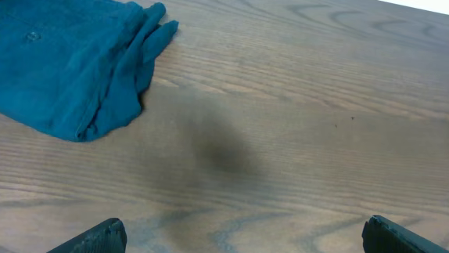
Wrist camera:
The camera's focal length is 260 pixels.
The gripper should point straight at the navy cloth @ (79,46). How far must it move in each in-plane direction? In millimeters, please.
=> left by 234 mm and up by 35 mm
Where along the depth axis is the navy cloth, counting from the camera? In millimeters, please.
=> 356 mm
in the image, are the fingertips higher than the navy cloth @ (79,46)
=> no
